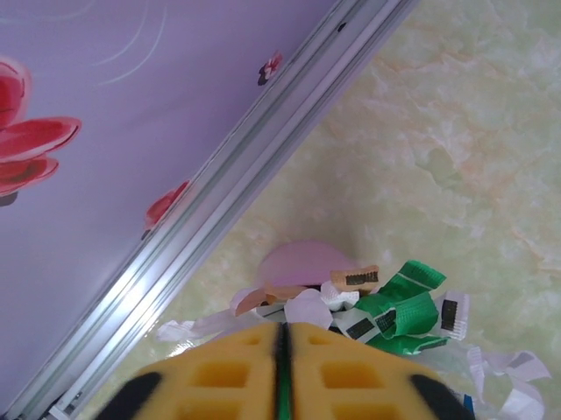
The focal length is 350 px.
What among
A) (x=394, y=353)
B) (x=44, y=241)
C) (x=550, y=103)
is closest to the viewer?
(x=394, y=353)

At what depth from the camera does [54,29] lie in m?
0.117

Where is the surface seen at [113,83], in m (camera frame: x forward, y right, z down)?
(0.164, -0.080, -0.060)

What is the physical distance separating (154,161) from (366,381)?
0.240 m

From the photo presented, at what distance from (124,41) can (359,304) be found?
0.485 feet

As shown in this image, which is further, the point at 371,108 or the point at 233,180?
the point at 233,180

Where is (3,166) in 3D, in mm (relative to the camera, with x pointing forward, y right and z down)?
(145, -117, -18)

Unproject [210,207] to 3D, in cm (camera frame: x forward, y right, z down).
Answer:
(35.9, -7.3, -0.2)

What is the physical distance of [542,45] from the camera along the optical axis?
0.320 metres

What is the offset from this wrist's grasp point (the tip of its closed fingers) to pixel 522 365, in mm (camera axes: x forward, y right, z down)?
(19, 80, 22)

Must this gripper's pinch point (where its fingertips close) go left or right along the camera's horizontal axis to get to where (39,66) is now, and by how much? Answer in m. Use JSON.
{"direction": "left", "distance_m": 0.089}

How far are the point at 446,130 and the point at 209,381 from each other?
1.070 feet

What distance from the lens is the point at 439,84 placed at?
0.324 metres

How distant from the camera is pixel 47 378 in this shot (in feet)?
1.215

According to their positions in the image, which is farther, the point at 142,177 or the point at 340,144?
the point at 340,144

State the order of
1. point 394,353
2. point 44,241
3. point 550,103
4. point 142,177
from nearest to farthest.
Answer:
1. point 394,353
2. point 44,241
3. point 142,177
4. point 550,103

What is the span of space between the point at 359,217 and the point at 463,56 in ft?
0.594

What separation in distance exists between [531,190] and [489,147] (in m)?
0.057

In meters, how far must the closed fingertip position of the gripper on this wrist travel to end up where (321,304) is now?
0.025

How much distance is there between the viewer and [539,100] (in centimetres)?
32.1

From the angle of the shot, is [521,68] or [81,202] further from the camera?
[521,68]

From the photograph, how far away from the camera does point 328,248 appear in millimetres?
329

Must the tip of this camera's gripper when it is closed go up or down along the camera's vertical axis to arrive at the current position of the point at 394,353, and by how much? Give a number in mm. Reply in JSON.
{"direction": "down", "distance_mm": 19}

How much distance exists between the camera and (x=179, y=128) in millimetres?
260

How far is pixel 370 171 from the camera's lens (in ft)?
1.075

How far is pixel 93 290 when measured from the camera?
0.351 metres

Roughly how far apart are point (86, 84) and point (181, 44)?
0.192ft
